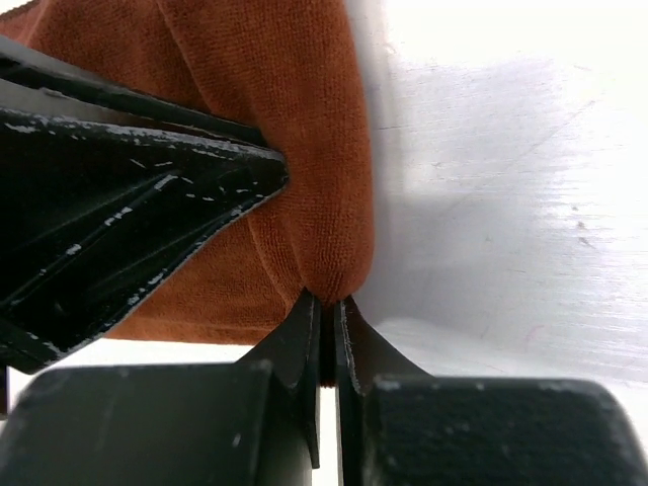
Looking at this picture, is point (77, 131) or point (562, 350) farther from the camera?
point (562, 350)

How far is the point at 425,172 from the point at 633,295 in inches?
2.84

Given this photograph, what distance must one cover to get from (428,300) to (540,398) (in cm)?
11.5

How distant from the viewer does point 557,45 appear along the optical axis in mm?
103

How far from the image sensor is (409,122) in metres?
0.12

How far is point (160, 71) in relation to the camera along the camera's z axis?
14.7 cm

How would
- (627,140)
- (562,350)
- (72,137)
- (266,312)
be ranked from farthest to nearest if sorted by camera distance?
(266,312) → (562,350) → (627,140) → (72,137)

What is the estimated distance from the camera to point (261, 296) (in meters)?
0.17

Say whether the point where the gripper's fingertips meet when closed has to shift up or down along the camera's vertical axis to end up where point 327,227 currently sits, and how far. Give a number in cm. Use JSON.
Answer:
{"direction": "up", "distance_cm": 2.5}

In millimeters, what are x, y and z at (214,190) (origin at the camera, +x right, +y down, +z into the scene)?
(-33, -17, 113)

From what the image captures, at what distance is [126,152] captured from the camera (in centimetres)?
9.2

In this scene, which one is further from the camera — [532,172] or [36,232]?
[532,172]

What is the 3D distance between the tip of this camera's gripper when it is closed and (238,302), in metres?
0.04

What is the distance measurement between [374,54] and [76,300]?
110mm

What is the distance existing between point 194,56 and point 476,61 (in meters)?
0.09

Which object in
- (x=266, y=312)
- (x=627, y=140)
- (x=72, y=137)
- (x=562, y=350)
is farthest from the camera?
(x=266, y=312)

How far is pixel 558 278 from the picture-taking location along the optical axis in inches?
4.90

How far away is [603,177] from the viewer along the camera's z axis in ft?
0.36

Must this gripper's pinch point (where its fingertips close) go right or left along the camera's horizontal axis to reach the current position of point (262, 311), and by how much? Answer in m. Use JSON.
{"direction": "left", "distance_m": 0.028}

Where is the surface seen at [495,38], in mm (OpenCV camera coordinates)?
(45, -57, 108)

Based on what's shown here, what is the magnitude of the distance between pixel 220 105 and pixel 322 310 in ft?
0.26

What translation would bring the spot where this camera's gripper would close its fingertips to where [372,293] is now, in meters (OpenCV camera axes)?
(0.017, -0.001, 0.005)

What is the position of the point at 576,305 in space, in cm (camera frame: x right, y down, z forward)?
(7.8, 1.8, 12.6)

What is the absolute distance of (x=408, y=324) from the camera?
153mm

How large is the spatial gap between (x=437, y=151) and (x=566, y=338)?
0.247 ft

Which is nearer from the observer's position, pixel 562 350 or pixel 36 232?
pixel 36 232

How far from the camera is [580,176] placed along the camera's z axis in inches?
4.40
